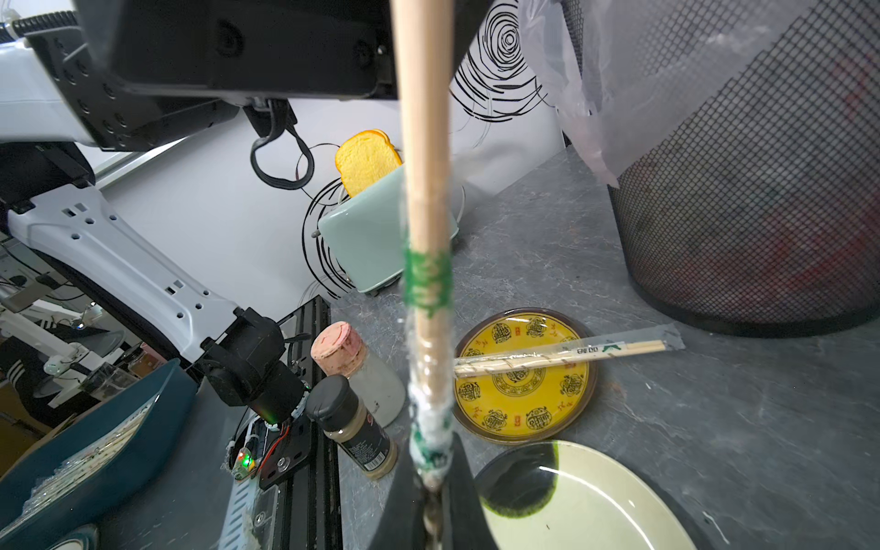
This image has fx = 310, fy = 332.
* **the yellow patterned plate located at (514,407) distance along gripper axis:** 14.5 cm
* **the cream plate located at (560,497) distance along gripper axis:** 6.9 cm
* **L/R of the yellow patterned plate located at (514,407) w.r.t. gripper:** right
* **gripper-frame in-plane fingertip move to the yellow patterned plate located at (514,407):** right: 7.7 cm / down: 14.6 cm
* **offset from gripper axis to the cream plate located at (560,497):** right: 9.2 cm / down: 14.5 cm
